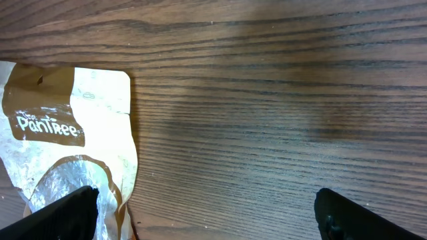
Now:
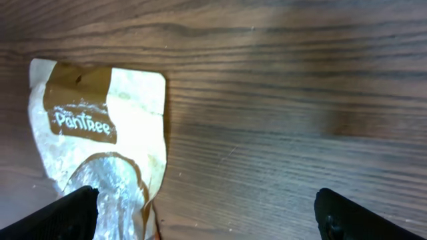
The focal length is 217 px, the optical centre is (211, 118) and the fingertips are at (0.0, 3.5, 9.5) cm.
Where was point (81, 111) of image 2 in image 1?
[45, 113]
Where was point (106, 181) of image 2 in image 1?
[77, 186]
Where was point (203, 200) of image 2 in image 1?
[177, 198]
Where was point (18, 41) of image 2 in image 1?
out of view
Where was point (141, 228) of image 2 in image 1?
[115, 231]
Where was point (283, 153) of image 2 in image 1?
[250, 146]
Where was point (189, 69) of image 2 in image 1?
[154, 66]
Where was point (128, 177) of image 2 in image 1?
[99, 179]
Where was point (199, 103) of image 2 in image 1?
[165, 100]
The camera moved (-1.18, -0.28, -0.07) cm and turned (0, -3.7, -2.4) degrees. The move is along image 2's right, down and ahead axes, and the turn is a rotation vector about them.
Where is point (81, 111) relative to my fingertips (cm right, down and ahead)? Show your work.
Match in image 1: (45, 113)
Lens distortion: small, but there's too little parallax to triangulate reliably
Depth ≈ 17.2 cm
Right of the camera = (x - centre x) · depth / focal length = (81 - 211) · 17.2 / 217 = -10.3 cm
Down from the camera = (y - centre y) · depth / focal length = (111 - 118) · 17.2 / 217 = -0.6 cm
From the fingertips = (right, down, depth) - fingertips = (-10.3, -0.6, 17.2) - (0.0, 3.5, 9.5) = (-10.3, -4.1, 7.7) cm
Between the fingers? no
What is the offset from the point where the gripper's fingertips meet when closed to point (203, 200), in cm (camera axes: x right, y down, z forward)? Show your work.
Match in image 1: (177, 198)
Lens distortion: small
Corrected for the turn = (177, 198) rotated by (0, 3.7, 2.4) degrees = (188, 196)
Disparity in x = 188 - 203 = -15 px
Pixels from centre = 188 - 211 = -23 px
Depth = (focal length · move right - pixels from centre · move ahead) / disparity = (217 · (-1.18) - (-23) · (-0.07)) / (-15) = (-256.06 - 1.61) / (-15) = -257.67 / (-15) = 17.2 cm
Right of the camera = (x - centre x) · depth / focal length = (203 - 211) · 17.2 / 217 = -0.6 cm
Down from the camera = (y - centre y) · depth / focal length = (200 - 118) · 17.2 / 217 = 6.5 cm
From the fingertips = (right, down, depth) - fingertips = (-0.6, 6.5, 17.2) - (0.0, 3.5, 9.5) = (-0.6, 3.0, 7.7) cm
Between the fingers? no
